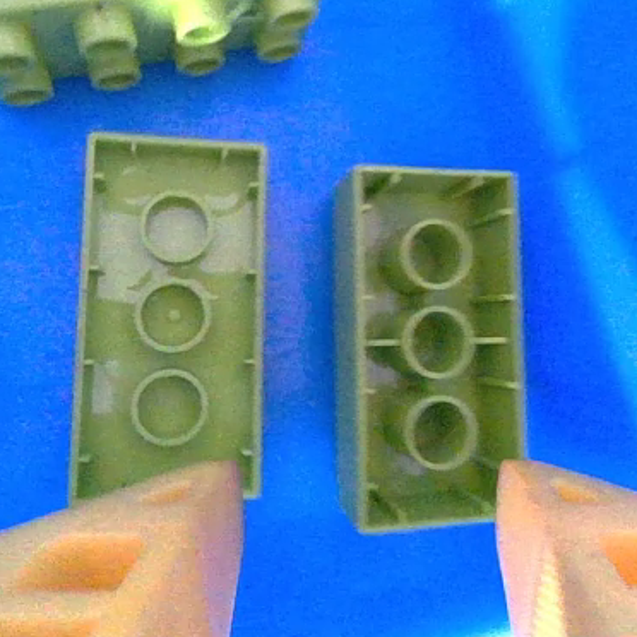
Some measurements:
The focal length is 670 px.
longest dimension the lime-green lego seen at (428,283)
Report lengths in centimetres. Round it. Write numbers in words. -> Six centimetres
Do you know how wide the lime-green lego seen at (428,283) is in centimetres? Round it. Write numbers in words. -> Four centimetres
